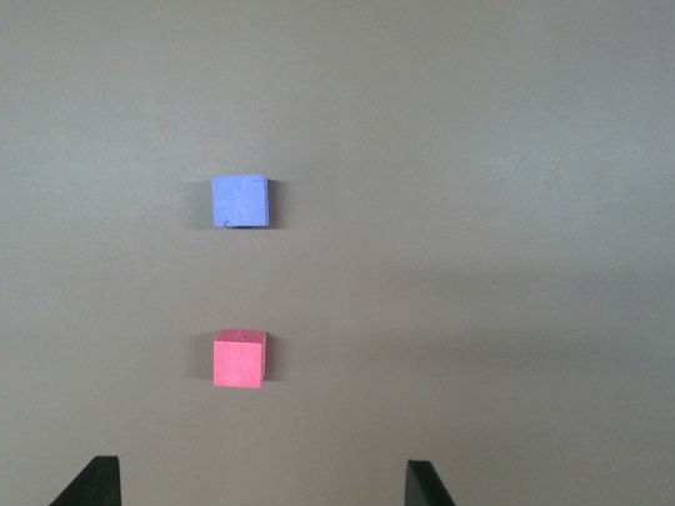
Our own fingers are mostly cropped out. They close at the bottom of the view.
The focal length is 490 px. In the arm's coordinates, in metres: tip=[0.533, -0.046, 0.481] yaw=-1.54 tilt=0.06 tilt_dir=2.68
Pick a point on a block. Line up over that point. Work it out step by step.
Block: pixel (238, 352)
Spot straight below the gripper: (297, 299)
Gap right in the picture: about -0.073 m
Gap up in the picture: about -0.059 m
Picture right, in the arm's axes = (cos(yaw), sin(yaw)) = (cos(-1.54), sin(-1.54)) = (0.031, -1.000)
Picture up, in the arm's axes = (-sin(yaw), cos(yaw)) = (1.000, 0.031)
Move = gap right * picture right + gap up * picture up = -0.073 * (0.031, -1.000) + (-0.059) * (1.000, 0.031) = (-0.061, 0.071) m
Target = tip + move = (0.533, -0.046) + (-0.061, 0.071) = (0.472, 0.025) m
Distance to move = sqrt((-0.061)^2 + 0.071^2) = 0.094 m
Lined up to begin with (within 0.02 m)? 0.094 >= 0.02, so no
